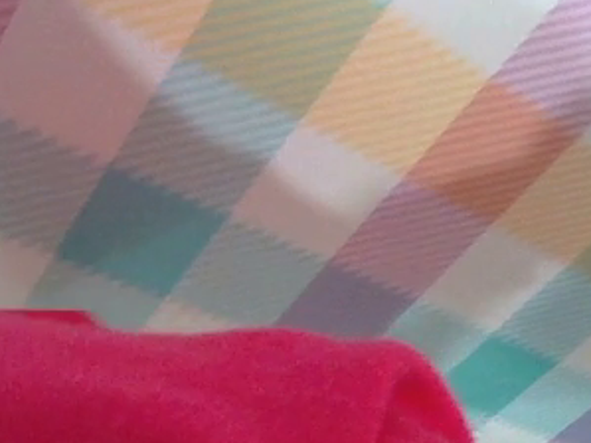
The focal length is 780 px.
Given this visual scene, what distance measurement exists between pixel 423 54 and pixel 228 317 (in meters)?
0.250

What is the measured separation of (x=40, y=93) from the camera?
1.518 feet

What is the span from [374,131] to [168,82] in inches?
5.32

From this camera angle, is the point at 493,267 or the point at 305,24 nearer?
the point at 305,24

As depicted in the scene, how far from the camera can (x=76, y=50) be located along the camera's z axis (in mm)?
450

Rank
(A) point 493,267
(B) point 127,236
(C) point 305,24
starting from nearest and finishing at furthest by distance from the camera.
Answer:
(C) point 305,24 < (B) point 127,236 < (A) point 493,267

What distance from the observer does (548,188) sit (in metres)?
0.561

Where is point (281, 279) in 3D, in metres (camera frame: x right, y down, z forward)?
(-0.010, 0.044, 0.582)

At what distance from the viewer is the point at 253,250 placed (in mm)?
560

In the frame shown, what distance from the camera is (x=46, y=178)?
500 millimetres

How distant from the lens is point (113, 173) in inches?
19.84

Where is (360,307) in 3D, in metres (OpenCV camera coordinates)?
(0.052, 0.069, 0.613)

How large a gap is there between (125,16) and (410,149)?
201mm

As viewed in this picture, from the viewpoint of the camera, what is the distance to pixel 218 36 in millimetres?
455

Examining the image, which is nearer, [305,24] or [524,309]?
[305,24]

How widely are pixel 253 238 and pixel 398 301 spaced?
136mm

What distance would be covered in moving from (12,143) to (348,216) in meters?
0.227

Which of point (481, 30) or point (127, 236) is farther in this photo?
point (127, 236)

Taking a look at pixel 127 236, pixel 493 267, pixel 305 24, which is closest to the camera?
pixel 305 24

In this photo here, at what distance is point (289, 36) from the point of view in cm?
46.1

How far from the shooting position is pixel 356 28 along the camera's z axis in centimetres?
46.3

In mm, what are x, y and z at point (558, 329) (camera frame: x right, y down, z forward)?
(228, 94, 663)

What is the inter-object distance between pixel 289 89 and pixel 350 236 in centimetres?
13.0
